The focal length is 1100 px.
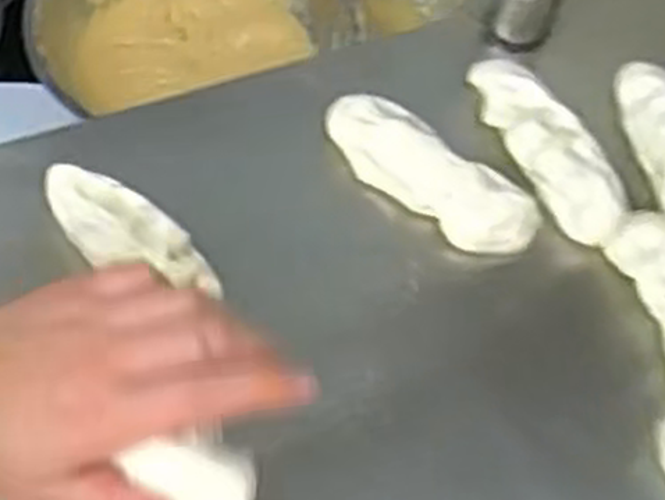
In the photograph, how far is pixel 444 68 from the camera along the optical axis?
0.651 meters

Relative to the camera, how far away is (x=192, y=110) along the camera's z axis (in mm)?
631

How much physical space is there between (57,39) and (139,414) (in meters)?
0.786

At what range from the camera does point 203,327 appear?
405 mm

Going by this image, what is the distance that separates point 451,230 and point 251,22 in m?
0.619

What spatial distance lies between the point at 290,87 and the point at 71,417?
0.289 m

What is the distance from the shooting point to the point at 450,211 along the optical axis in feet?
1.901

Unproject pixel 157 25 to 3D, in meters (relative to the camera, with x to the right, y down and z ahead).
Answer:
(-0.178, -0.229, 1.106)

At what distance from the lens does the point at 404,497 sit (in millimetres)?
523

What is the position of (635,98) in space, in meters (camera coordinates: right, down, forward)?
(0.167, -0.084, 0.633)

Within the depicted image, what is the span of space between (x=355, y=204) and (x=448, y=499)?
0.167 metres

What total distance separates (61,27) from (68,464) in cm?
79.2

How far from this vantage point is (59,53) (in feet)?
3.620

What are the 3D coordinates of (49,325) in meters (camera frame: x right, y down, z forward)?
(-0.107, 0.028, 0.404)

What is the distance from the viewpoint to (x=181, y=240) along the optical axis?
0.543 meters

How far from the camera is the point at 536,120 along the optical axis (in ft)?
1.997

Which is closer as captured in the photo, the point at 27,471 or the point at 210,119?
the point at 27,471

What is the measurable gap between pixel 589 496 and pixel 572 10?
12.87 inches

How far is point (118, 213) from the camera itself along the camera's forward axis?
54.0 centimetres
